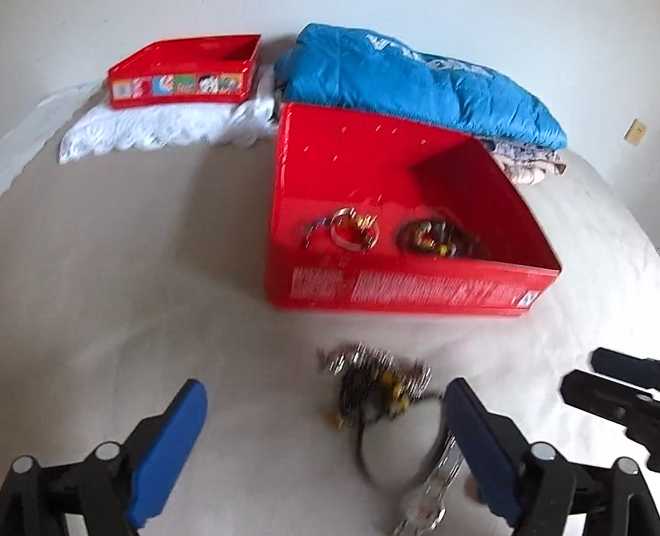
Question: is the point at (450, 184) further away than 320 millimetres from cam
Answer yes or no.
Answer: Yes.

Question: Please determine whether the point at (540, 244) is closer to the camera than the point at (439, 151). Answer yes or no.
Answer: Yes.

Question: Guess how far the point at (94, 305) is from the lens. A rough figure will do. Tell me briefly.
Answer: About 221 millimetres.

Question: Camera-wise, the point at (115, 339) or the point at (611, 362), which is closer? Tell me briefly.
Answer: The point at (611, 362), it seems.

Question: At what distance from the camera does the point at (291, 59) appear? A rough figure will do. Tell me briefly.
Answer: That's 411 millimetres.

